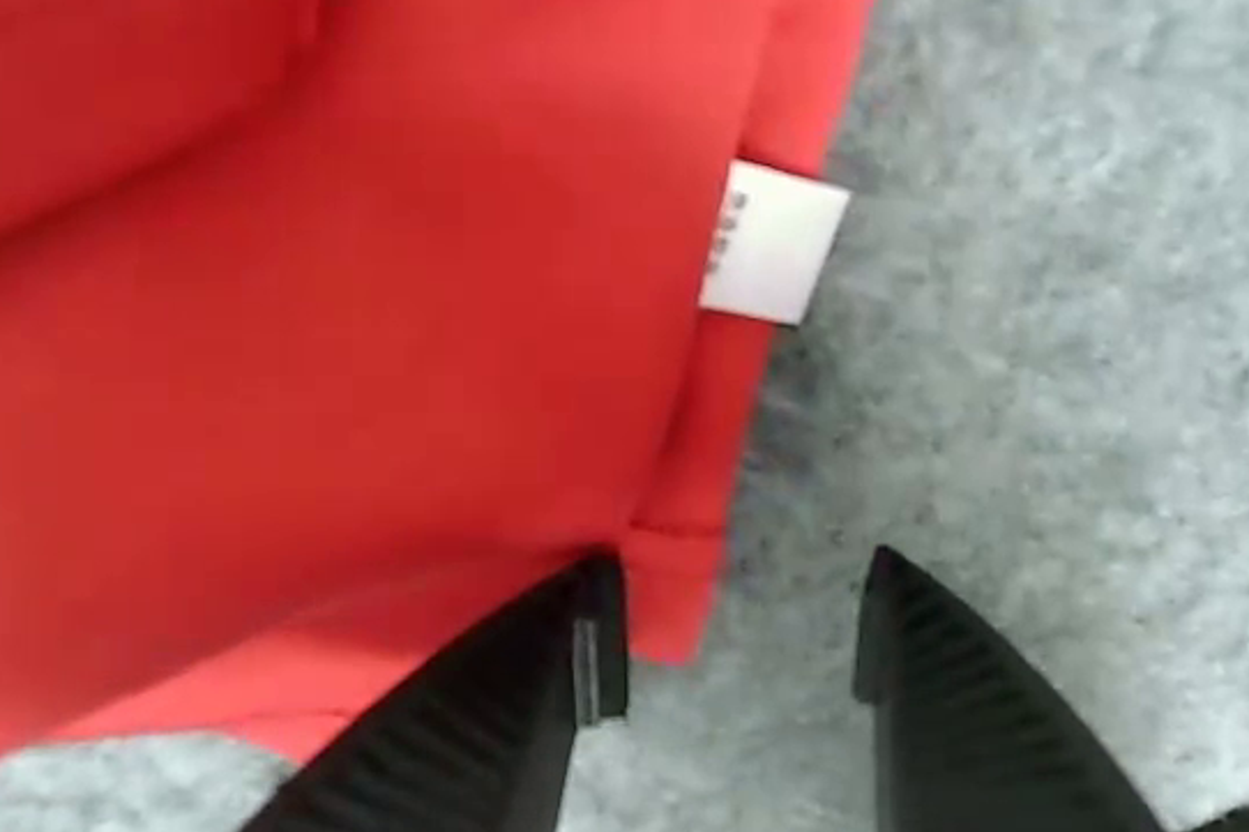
Q: Ignore everything else; how wide is the small white label near 770,240 (cm)?
A: 1.2 cm.
Q: What distance is the small white label near 770,240 from the camera at (cm)?
A: 10.7 cm.
